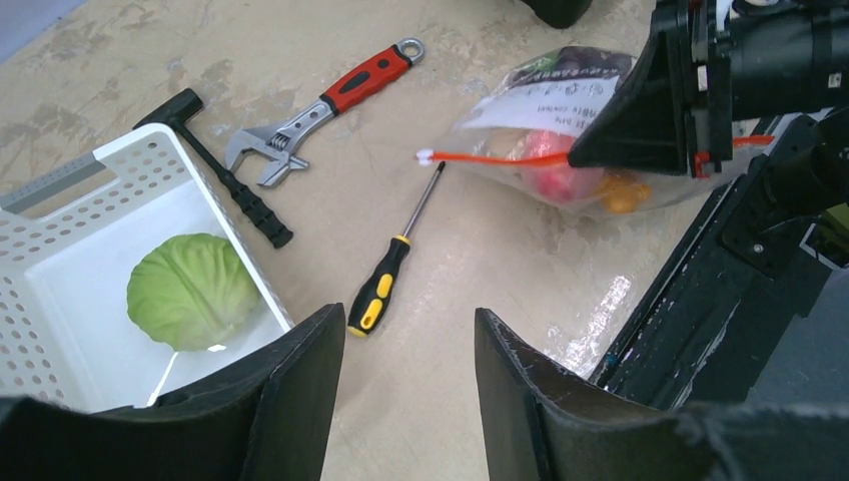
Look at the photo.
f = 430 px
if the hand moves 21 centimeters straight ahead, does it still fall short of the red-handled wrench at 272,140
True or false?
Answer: True.
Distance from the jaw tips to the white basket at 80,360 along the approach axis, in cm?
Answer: 10.3
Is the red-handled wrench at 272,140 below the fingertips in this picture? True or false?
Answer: False.
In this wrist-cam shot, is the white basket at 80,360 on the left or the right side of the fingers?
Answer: left
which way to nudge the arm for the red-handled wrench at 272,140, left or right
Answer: left
